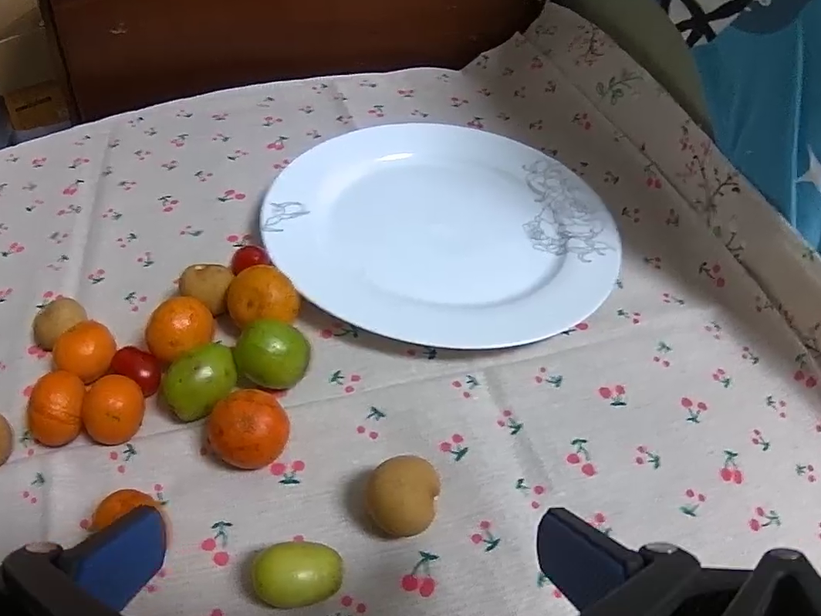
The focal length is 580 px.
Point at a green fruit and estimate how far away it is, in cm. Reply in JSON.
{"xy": [298, 574], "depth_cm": 18.5}
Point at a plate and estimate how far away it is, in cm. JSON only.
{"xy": [511, 314], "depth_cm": 26.9}
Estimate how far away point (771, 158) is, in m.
0.22
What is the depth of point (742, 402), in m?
0.24
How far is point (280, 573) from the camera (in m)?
0.18
